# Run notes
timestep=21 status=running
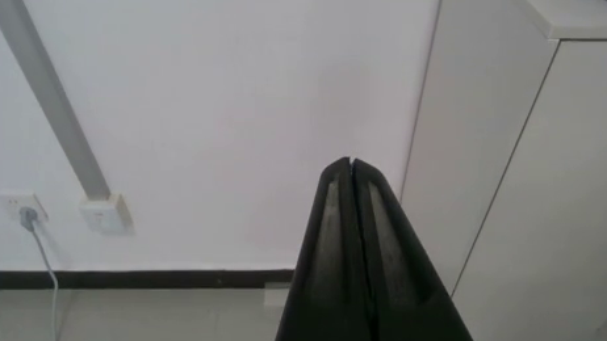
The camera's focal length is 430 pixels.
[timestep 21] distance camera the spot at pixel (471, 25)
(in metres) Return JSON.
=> {"estimate_m": 0.437}
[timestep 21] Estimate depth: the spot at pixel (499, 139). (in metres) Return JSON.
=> {"estimate_m": 0.371}
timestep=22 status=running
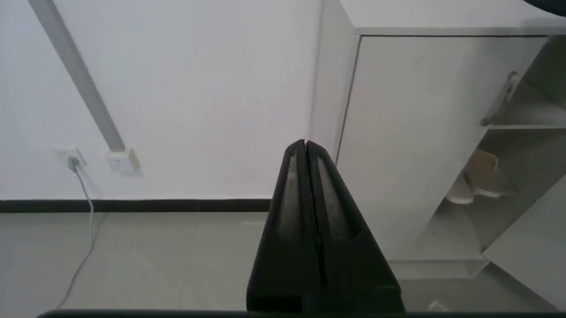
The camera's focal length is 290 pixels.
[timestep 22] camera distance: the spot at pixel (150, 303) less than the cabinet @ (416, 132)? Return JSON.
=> {"estimate": false}
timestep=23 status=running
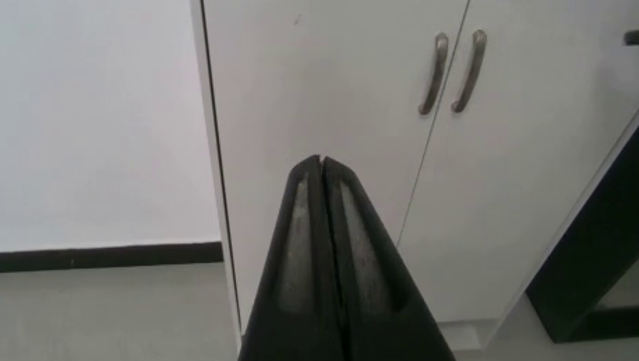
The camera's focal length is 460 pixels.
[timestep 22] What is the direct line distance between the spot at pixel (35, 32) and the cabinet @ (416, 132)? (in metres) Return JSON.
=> {"estimate_m": 0.761}
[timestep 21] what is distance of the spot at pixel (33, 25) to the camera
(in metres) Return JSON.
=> {"estimate_m": 0.579}
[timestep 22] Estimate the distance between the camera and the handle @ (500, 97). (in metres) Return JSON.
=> {"estimate_m": 0.406}
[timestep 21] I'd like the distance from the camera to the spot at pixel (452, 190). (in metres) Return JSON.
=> {"estimate_m": 0.492}
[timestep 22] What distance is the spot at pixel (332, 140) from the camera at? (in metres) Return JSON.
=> {"estimate_m": 0.457}
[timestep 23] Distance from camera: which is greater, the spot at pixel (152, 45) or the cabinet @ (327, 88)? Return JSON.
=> {"estimate": "spot at pixel (152, 45)"}
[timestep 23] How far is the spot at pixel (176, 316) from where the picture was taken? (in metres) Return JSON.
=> {"estimate_m": 0.929}
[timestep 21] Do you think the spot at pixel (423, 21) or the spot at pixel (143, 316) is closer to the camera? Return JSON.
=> {"estimate": "spot at pixel (423, 21)"}
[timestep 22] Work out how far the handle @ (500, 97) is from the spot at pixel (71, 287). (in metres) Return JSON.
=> {"estimate_m": 1.121}
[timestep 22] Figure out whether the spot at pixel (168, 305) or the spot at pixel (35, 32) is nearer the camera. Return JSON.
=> {"estimate": "spot at pixel (35, 32)"}
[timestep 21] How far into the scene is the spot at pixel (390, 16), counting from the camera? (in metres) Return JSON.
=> {"estimate_m": 0.557}
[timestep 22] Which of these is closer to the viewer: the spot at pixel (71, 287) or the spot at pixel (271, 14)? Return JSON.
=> {"estimate": "spot at pixel (271, 14)"}
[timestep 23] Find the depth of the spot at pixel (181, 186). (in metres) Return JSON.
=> {"estimate_m": 0.869}
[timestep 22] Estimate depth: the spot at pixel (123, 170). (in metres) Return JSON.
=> {"estimate_m": 0.842}
